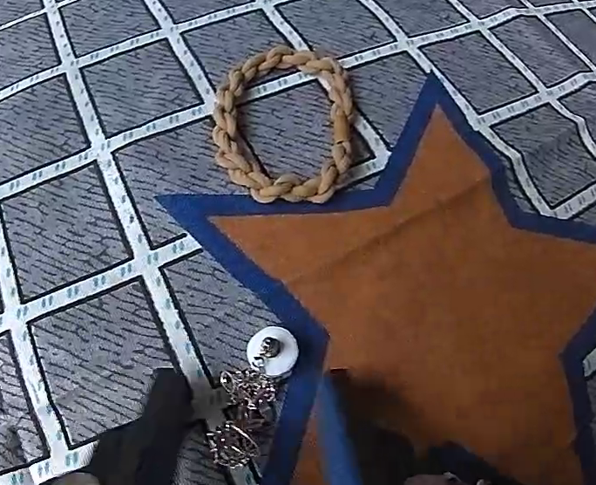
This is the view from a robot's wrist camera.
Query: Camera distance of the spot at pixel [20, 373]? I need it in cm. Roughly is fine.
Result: 12cm
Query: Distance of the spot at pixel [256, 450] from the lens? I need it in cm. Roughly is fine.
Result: 12cm
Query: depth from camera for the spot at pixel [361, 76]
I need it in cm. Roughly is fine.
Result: 18cm
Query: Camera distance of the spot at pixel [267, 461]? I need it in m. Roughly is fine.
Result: 0.12m
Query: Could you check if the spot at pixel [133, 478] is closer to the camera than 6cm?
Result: no
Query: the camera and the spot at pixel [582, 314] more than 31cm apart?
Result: no
